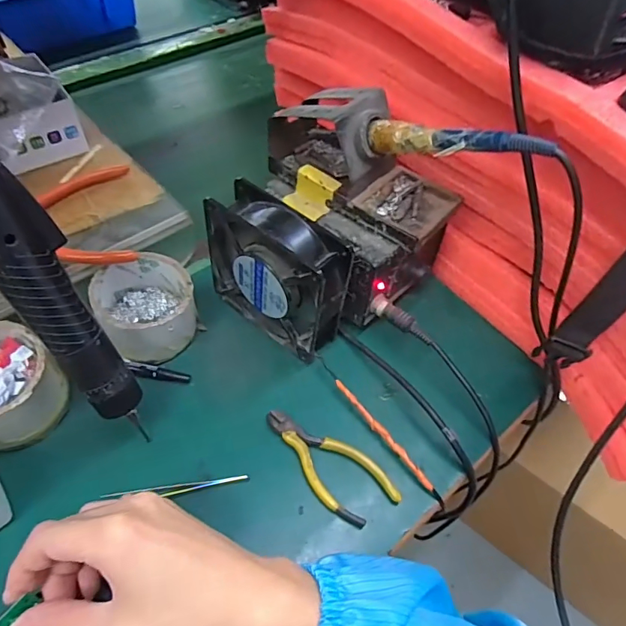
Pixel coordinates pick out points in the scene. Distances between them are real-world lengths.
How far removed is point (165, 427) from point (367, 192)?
0.843 ft

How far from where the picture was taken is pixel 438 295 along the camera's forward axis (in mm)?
476

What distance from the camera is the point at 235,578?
0.238m

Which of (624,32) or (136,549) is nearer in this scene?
(136,549)

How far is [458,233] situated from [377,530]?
27.6cm

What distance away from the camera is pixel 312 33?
515 millimetres

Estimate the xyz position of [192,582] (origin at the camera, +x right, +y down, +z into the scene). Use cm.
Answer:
(-6.4, 14.3, 23.6)

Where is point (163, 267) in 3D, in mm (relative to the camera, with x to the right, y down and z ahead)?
(-135, -40, 418)

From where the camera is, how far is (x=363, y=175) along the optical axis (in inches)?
15.31

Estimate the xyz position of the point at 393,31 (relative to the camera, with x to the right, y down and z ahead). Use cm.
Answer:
(6.9, -24.1, 42.1)

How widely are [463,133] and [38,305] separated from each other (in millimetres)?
296

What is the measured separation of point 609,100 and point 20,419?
1.456ft

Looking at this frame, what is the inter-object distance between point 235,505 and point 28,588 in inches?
5.24

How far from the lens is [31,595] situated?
0.805 ft

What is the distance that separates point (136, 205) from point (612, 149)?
1.220 feet

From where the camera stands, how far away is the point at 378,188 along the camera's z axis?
405mm

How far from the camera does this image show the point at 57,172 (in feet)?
1.474

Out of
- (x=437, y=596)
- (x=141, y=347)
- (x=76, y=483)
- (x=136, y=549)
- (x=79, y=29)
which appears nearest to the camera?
(x=136, y=549)

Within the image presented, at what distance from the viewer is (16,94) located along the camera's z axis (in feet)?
1.412

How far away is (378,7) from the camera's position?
421 millimetres

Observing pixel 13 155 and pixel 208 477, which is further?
pixel 13 155

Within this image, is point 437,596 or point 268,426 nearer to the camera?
point 437,596

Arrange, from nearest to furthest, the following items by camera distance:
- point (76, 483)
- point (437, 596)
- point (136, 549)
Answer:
point (136, 549), point (437, 596), point (76, 483)
